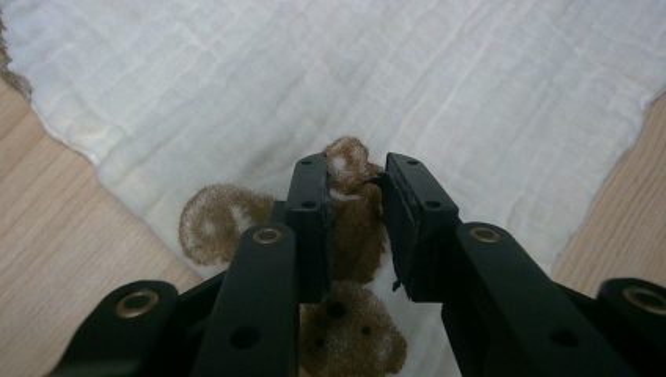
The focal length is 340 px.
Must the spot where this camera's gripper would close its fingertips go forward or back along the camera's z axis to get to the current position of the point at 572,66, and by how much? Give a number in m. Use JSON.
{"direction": "forward", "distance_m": 0.021}

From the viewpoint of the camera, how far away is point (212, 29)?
126 millimetres

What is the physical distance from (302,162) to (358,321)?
0.151 ft

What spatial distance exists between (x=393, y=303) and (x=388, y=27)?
0.101m

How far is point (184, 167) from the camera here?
0.112m

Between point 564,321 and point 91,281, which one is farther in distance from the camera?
point 91,281

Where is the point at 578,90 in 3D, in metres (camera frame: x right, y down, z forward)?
(0.094, -0.038, 0.130)

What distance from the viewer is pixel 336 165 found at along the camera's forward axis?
10.6cm

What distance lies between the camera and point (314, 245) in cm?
7.5

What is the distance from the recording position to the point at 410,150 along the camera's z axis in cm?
11.9

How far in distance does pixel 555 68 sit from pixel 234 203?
13.0 cm

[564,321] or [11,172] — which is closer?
[564,321]

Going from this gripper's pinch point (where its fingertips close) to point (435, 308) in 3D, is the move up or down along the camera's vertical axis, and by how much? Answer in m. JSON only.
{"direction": "down", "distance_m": 0.035}

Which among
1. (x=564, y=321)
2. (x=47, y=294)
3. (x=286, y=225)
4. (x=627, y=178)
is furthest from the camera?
(x=627, y=178)

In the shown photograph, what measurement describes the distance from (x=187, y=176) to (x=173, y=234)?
19 millimetres

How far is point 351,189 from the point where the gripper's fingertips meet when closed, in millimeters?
10

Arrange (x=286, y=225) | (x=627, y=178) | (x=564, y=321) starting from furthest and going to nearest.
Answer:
(x=627, y=178), (x=286, y=225), (x=564, y=321)

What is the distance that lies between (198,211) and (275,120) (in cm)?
4.0

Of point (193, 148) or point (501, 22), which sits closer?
point (193, 148)

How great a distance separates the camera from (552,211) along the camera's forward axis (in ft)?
0.381

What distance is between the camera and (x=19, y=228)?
10.4 cm

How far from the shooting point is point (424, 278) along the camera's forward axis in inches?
3.05

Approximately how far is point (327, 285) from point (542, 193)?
0.086m

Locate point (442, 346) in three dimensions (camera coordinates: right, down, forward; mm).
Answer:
(33, 48, 103)

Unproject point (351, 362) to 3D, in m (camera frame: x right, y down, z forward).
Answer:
(0.005, 0.045, 0.088)

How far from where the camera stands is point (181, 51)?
12.3cm

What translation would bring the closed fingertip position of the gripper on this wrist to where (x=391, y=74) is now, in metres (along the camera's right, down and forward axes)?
(0.012, -0.044, 0.014)
